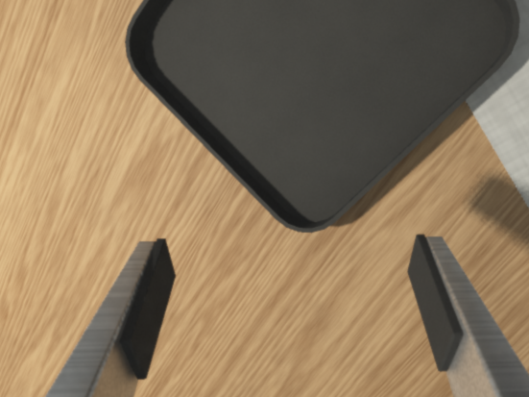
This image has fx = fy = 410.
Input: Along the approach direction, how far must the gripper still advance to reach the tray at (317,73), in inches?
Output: 5.4
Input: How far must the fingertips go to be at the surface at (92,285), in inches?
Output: 9.5
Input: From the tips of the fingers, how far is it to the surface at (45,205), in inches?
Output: 10.1
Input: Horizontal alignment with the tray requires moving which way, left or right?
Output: right
